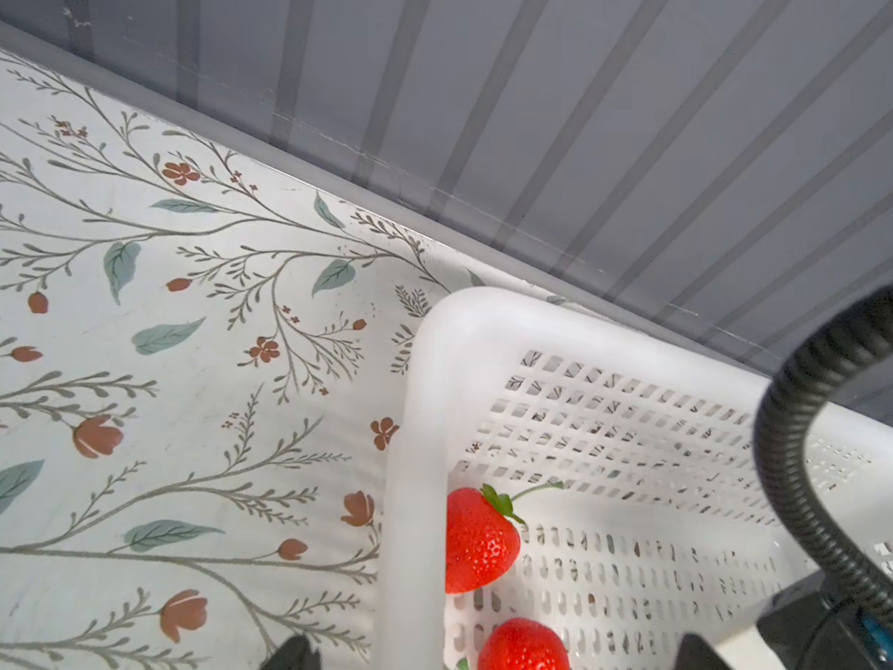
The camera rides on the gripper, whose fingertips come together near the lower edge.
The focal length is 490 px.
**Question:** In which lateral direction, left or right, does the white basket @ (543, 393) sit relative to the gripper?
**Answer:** Right.

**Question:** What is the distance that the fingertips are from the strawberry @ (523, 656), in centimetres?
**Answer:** Approx. 11.0 cm.

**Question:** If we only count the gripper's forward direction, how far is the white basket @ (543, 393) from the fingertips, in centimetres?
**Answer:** Approx. 12.1 cm.

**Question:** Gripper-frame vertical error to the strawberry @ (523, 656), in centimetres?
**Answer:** Down: 8.9 cm.

